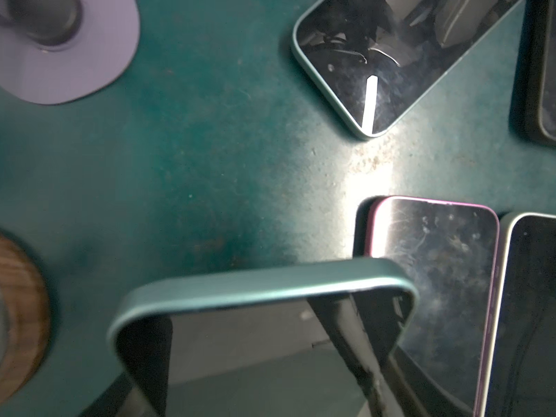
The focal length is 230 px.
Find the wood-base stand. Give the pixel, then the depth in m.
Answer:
(9, 288), 0.109 m

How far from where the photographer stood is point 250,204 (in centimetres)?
13.1

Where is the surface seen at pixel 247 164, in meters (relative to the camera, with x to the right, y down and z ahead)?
(-0.017, -0.023, 0.130)

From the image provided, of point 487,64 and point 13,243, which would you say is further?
point 487,64

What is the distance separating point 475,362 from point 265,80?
0.194 metres

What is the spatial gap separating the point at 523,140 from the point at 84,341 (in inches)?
10.83

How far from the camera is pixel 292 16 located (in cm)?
13.1

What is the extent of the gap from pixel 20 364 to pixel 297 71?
20.2 centimetres

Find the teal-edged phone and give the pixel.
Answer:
(262, 288)

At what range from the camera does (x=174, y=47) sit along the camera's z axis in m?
0.123

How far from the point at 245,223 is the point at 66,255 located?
0.097 m

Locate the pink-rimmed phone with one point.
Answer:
(432, 274)

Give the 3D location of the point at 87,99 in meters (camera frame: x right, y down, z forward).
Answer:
(-0.102, -0.054, 0.119)

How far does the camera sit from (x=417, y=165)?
14.2 centimetres

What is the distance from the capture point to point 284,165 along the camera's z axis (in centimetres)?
13.2

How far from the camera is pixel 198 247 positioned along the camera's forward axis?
12.8 cm

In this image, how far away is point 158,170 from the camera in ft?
0.409

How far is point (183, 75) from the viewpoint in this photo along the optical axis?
4.89 inches
